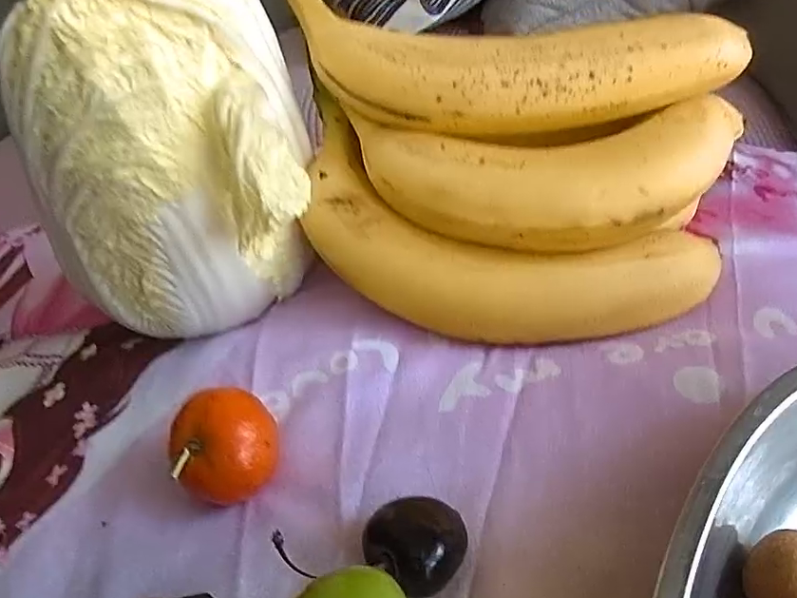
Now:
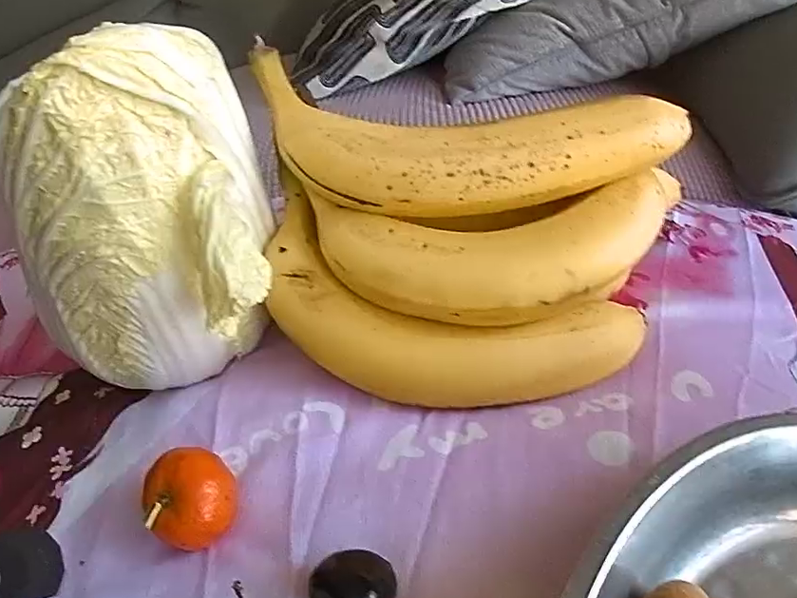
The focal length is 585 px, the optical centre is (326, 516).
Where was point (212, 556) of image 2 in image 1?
[250, 511]
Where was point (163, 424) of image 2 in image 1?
[196, 371]
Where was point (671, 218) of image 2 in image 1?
[733, 155]
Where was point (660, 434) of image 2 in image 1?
[750, 370]
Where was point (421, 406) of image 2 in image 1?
[484, 342]
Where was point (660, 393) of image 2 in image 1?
[744, 328]
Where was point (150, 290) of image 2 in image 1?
[175, 216]
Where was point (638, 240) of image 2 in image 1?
[710, 162]
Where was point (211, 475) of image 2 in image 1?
[248, 417]
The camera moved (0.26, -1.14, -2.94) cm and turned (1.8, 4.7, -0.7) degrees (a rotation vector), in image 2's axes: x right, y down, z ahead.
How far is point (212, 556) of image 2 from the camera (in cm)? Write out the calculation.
In image 1: (250, 511)
Lens distortion: small
Without the rotation = (250, 511) rotated by (-1.8, -4.7, 0.7) degrees = (200, 528)
Parallax in y = 528 − 556 = -28 px
Pixels from centre = 528 − 516 = 12 px
Depth = (focal length × move down − pixels from centre × move ahead) / parallax = (585 × (-1.14) − 12 × (-2.94)) / (-28) = (-666.9 − (-35.28)) / (-28) = -631.62 / (-28) = 22.6 cm
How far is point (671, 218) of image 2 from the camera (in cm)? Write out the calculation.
In image 1: (733, 155)
Lens distortion: too large to triangulate
Depth ≈ 29.2 cm
